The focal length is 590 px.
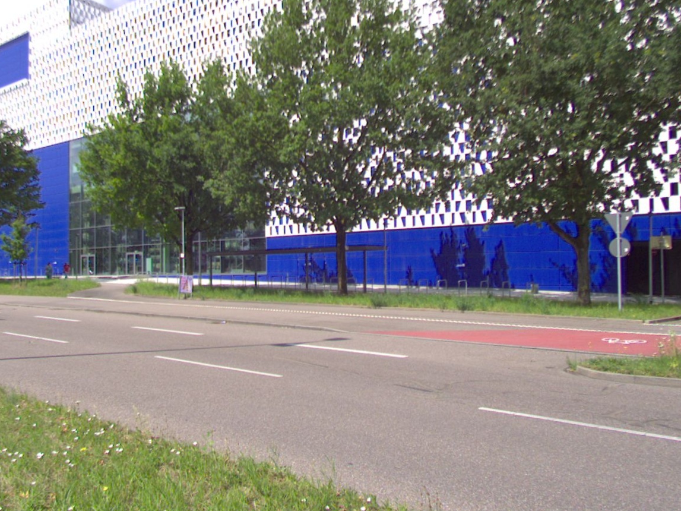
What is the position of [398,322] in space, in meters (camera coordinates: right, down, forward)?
(1.75, 2.03, 18.58)

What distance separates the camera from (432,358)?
439 inches

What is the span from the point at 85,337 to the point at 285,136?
16696 millimetres

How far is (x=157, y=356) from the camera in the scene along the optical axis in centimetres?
1045

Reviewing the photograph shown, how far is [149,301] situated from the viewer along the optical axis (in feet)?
99.8

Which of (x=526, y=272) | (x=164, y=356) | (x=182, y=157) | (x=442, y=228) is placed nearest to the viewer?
(x=164, y=356)

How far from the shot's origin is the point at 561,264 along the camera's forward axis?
37.2 meters

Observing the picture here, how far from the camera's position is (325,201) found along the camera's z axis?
93.5ft

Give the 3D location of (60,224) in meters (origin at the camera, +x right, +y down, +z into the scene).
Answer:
(-32.27, -3.48, 65.50)

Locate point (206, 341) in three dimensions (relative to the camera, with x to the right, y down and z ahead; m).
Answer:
(-3.07, 1.93, 13.37)

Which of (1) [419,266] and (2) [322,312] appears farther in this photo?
(1) [419,266]

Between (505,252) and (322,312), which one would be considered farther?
(505,252)

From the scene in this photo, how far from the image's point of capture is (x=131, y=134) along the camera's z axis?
123 ft

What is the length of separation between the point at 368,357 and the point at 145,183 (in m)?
25.7

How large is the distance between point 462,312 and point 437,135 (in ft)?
25.2

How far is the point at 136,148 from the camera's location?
30574mm

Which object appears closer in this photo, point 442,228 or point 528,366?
point 528,366

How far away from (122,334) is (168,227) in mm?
21668

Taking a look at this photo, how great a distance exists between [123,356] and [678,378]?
8.83 metres

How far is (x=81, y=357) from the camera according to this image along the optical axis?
32.9 ft

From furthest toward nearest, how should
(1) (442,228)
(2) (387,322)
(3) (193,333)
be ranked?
(1) (442,228)
(2) (387,322)
(3) (193,333)

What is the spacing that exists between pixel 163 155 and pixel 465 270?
2075 cm

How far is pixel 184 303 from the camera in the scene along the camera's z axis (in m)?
28.2
